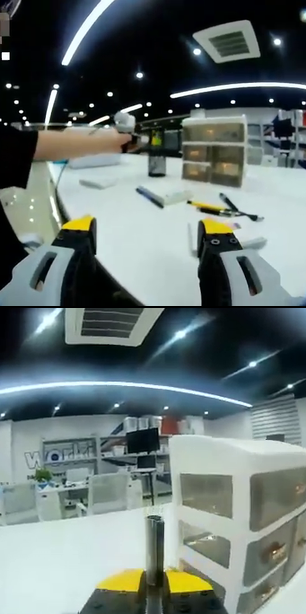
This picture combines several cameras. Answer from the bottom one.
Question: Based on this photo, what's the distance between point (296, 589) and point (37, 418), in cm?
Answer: 565.3 centimetres

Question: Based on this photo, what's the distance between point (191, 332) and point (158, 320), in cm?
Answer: 54.4 centimetres

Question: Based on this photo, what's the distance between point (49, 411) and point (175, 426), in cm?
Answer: 362.2 centimetres

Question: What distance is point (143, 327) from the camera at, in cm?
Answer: 170.1 centimetres

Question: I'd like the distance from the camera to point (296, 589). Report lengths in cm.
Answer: 18.9 centimetres

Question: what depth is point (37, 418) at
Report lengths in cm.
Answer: 444.6 centimetres

